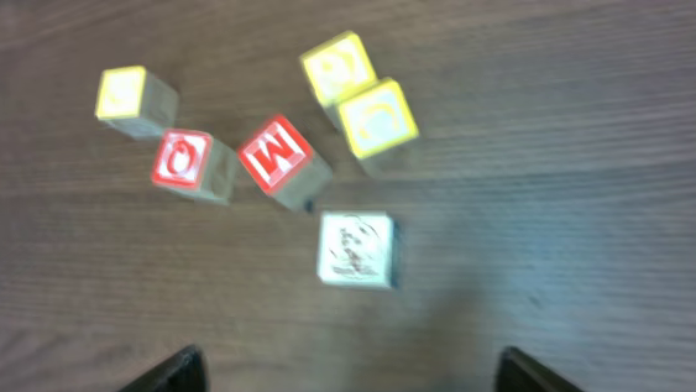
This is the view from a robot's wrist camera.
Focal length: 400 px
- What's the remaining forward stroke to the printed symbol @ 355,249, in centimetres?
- About 8 centimeters.
